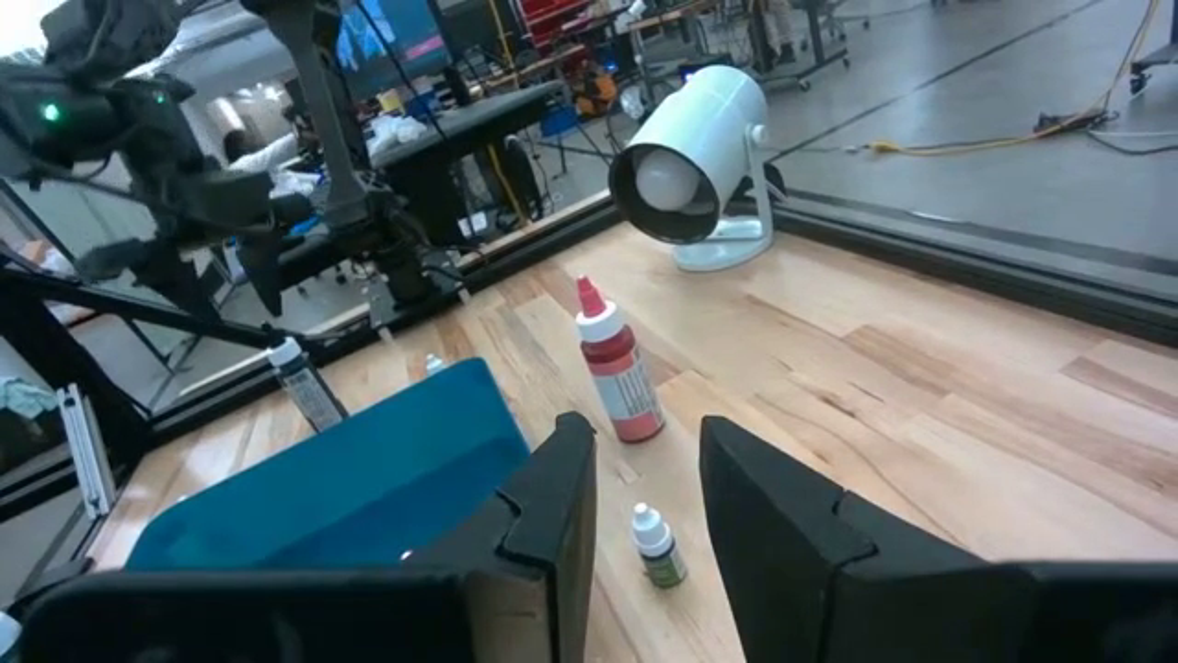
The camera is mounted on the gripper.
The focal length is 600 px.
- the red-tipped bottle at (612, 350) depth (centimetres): 37
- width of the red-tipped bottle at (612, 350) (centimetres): 3
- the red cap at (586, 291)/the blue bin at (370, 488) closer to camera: red cap
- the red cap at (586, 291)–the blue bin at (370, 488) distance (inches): 9
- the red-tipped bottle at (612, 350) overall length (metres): 0.12
